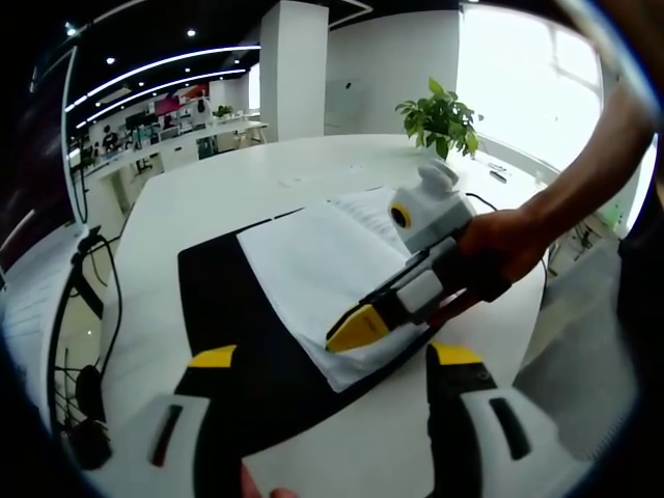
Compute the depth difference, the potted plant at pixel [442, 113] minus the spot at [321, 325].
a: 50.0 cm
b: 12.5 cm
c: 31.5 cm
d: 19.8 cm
a
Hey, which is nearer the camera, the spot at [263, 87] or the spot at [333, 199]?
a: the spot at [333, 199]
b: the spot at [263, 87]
a
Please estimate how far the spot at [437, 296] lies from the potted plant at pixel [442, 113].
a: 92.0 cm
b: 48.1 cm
a
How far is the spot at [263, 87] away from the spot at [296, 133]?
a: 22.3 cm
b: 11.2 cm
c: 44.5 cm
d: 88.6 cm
d
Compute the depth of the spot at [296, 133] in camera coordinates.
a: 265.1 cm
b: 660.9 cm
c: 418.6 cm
a
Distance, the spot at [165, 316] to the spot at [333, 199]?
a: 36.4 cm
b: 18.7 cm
a
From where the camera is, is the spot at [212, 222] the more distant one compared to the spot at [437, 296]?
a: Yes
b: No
a
